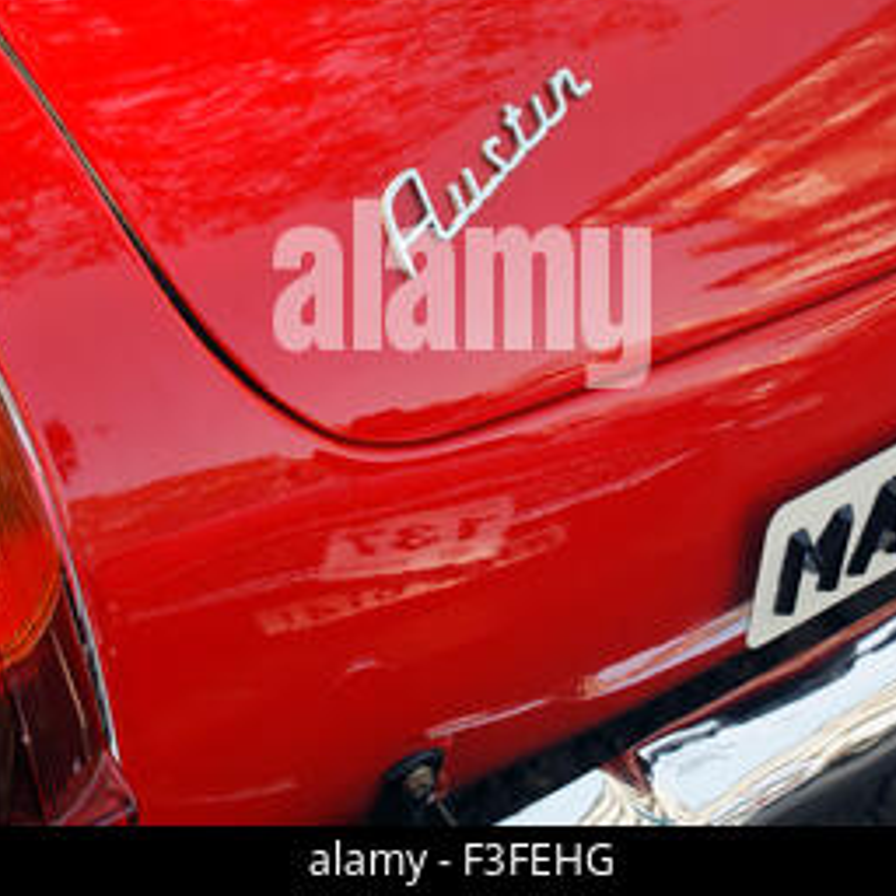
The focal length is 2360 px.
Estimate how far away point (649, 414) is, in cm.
108.6
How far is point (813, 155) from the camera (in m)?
1.139
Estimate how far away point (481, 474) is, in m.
1.049
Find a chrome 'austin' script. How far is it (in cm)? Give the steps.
Pixel: (470, 183)
Endpoints: (393, 243), (586, 82)
Apparent size = sqrt((586 - 393)^2 + (243 - 82)^2) = 251 px
Real size ≈ 11.2 cm
Distance = focal length * real size / apparent size = 2360 * 11.2 / 251 = 105.3 cm
